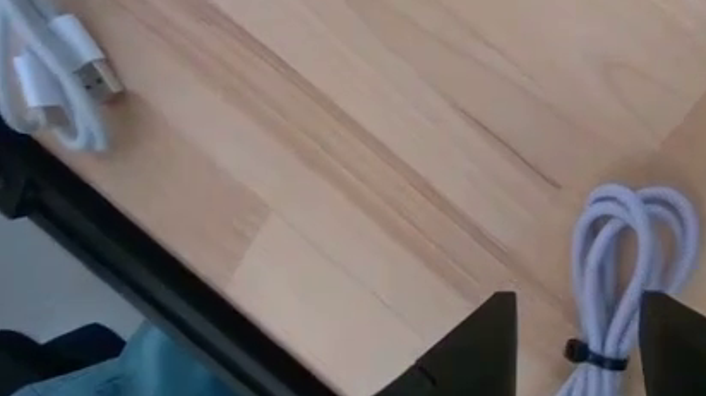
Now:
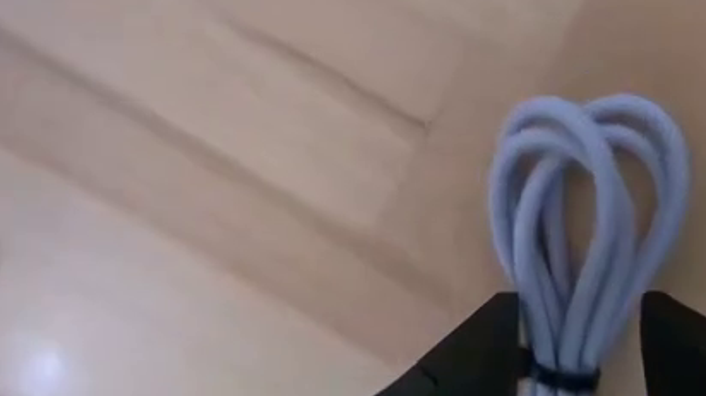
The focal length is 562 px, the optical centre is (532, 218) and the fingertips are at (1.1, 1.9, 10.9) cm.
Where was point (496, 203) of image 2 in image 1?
[577, 244]
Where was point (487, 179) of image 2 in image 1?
[574, 228]
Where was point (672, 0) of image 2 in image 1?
out of view
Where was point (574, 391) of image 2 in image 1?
[613, 370]
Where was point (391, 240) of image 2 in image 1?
[522, 254]
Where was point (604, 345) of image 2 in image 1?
[633, 341]
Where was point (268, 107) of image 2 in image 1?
[460, 156]
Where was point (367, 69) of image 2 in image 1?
[529, 146]
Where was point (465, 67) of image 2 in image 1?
[591, 156]
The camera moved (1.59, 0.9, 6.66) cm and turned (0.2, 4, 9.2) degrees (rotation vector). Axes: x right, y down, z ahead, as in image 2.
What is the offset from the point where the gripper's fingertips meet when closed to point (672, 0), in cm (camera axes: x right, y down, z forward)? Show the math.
Same point in image 1: out of view, so can't triangulate
Estimated depth ≈ 10.3 cm
Right of the camera = (x - centre x) · depth / focal length = (672 - 532) · 10.3 / 562 = 2.6 cm
Down from the camera = (y - centre y) · depth / focal length = (0 - 218) · 10.3 / 562 = -4.0 cm
Offset = (right, down, depth) - fingertips = (2.6, -4.0, 10.3) - (1.1, 1.9, 10.9) = (1.5, -5.9, -0.6) cm
Between the fingers? no
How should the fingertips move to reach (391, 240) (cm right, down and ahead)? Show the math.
Same point in image 1: (522, 254)
Lens distortion: small
Without the rotation = (522, 254) rotated by (-0.2, -4, -9.2) degrees = (489, 260)
Shift in x = 489 - 391 = 98 px
Pixels from centre = 489 - 532 = -43 px
Depth = (focal length · move right - pixels from centre · move ahead) / shift = (562 · 1.59 - (-43) · 6.66) / 98 = (893.58 - (-286.38)) / 98 = 1179.96 / 98 = 12.0 cm
Right of the camera = (x - centre x) · depth / focal length = (391 - 532) · 12.0 / 562 = -3.0 cm
Down from the camera = (y - centre y) · depth / focal length = (240 - 218) · 12.0 / 562 = 0.5 cm
Offset = (right, down, depth) - fingertips = (-3.0, 0.5, 12.0) - (1.1, 1.9, 10.9) = (-4.1, -1.4, 1.1) cm
Between the fingers? maybe
